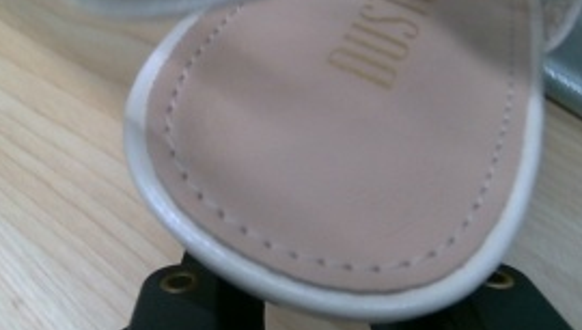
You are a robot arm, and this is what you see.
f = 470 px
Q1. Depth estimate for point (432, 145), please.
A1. About 81 millimetres.

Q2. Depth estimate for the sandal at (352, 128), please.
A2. About 82 millimetres.

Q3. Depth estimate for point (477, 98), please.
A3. About 86 millimetres.

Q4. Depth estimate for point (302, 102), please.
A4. About 84 millimetres.

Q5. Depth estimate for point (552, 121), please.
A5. About 145 millimetres.

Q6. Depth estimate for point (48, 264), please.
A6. About 132 millimetres.

